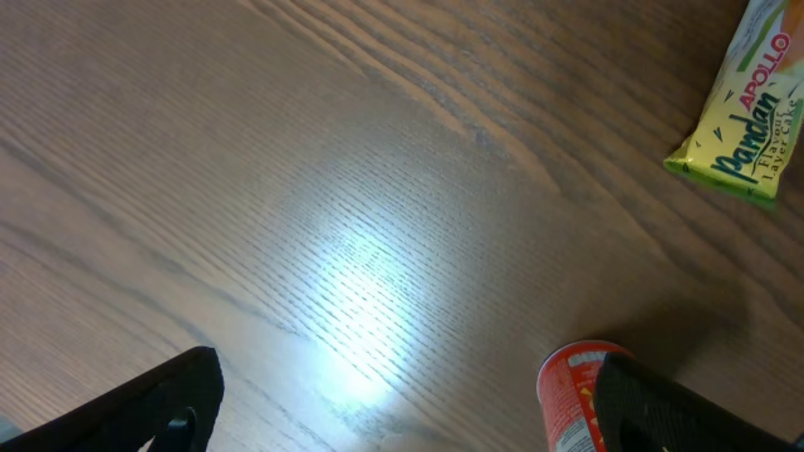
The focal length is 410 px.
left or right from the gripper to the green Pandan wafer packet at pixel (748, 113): Right.
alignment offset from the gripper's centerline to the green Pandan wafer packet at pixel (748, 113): Right by 0.16m; up by 0.04m.
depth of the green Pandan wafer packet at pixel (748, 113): 0.19m.
